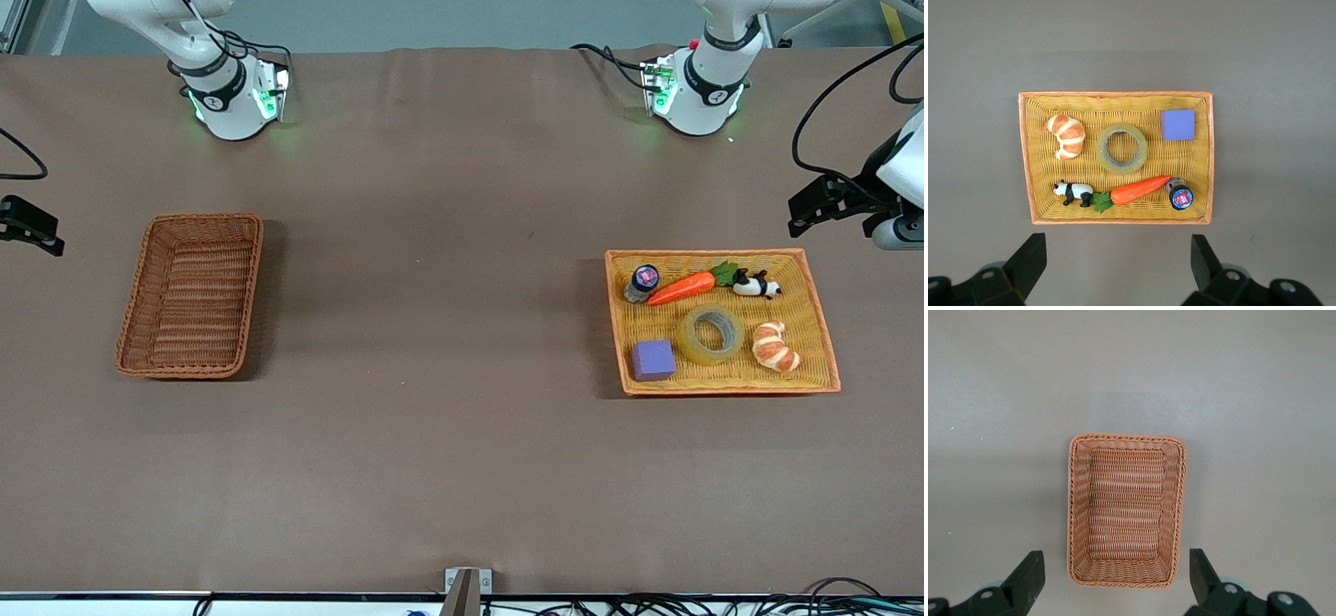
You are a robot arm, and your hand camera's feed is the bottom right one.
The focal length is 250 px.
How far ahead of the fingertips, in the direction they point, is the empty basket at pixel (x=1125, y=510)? 0.406 metres.
